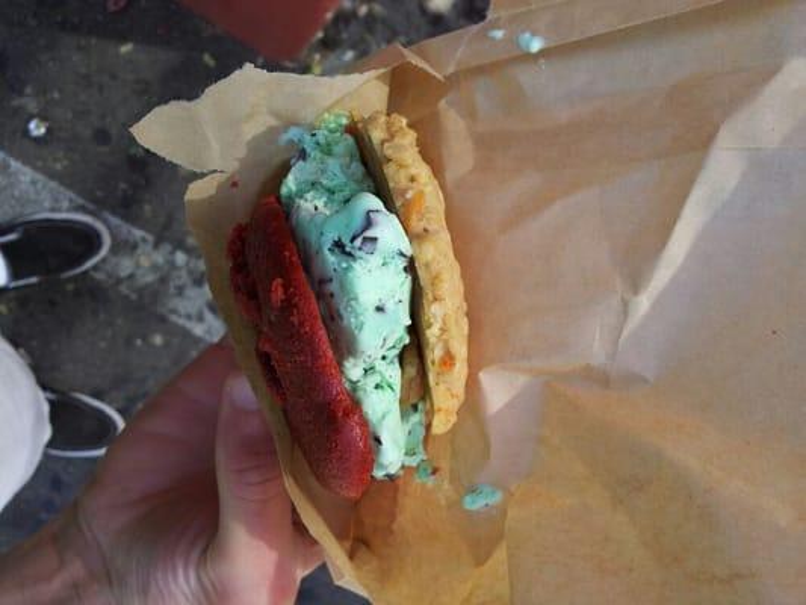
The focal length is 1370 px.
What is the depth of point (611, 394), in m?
0.345
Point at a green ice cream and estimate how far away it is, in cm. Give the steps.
Pixel: (353, 274)
Opposite edges: (319, 123), (398, 468)
Span in pixels = √((398 − 319)² + (468 − 123)²) = 354 px
Actual span ≈ 9.0 cm
Depth = focal length × actual span / span in pixels = 1370 × 9.0 / 354 = 34.8 cm
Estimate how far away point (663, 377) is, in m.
0.339
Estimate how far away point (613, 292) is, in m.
0.343
